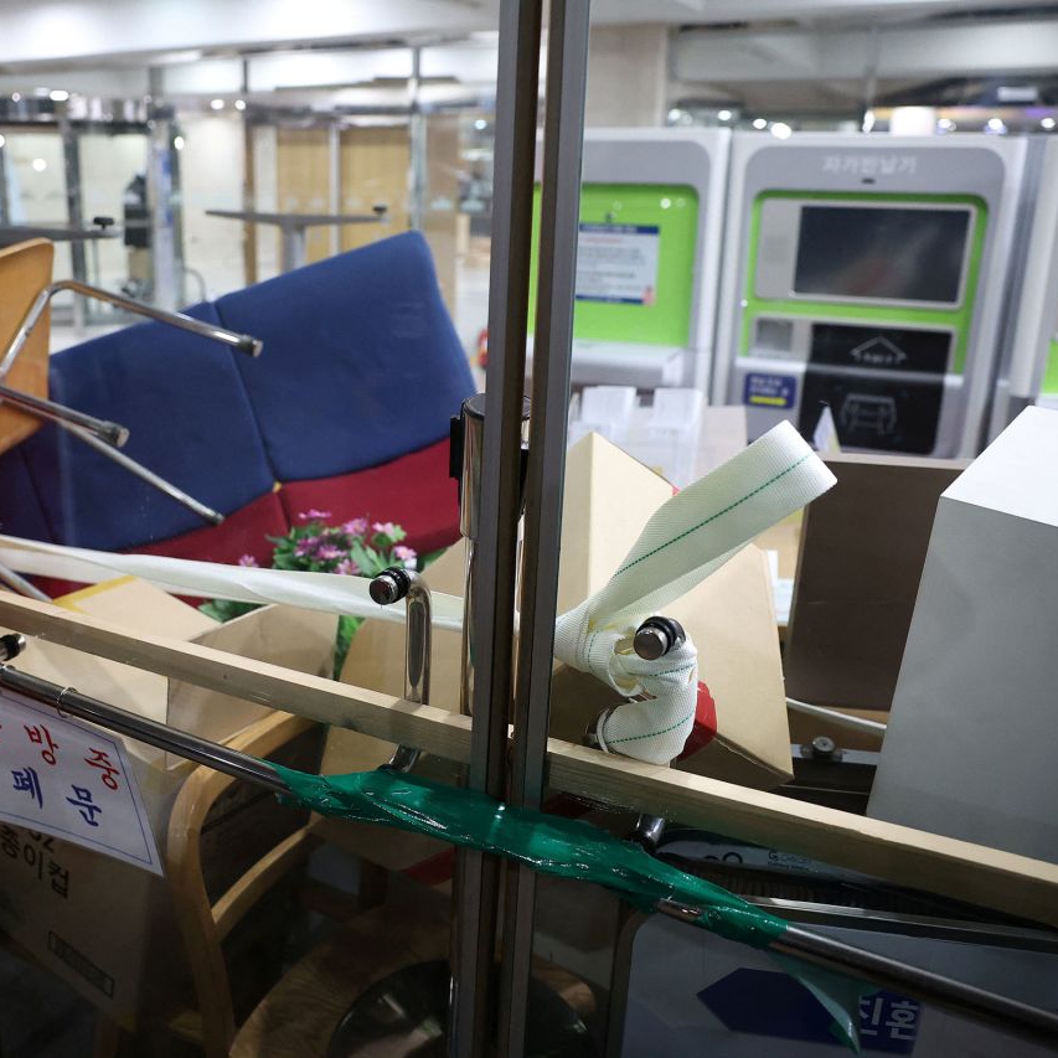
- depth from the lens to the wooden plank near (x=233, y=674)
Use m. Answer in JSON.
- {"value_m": 2.22}
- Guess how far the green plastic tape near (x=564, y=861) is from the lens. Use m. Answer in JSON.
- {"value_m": 1.98}
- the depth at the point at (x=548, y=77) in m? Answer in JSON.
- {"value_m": 1.79}
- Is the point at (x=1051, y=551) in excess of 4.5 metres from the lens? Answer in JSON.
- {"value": false}
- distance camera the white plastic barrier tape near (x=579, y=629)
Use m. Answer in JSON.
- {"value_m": 2.02}
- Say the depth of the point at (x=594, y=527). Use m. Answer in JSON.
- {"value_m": 2.25}
